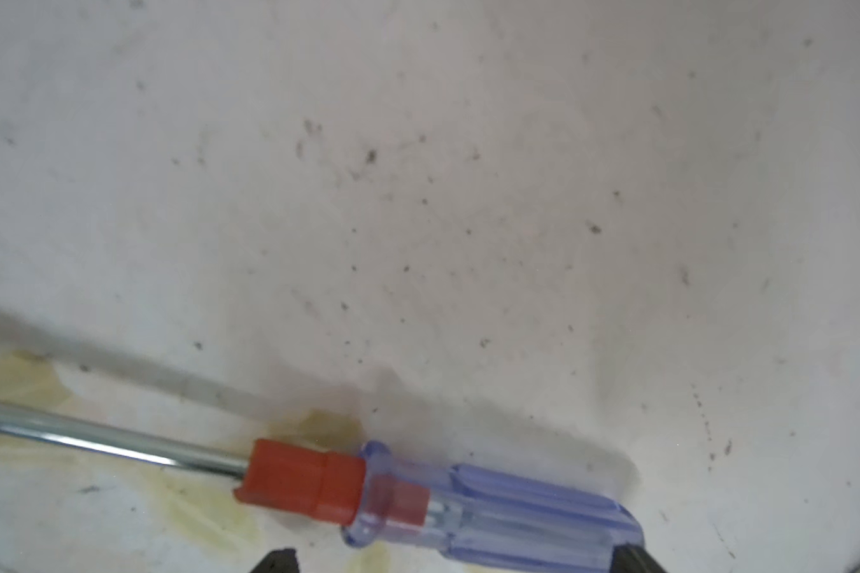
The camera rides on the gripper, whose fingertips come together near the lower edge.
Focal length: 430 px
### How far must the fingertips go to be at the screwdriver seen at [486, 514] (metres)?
Estimated at 0.015 m.

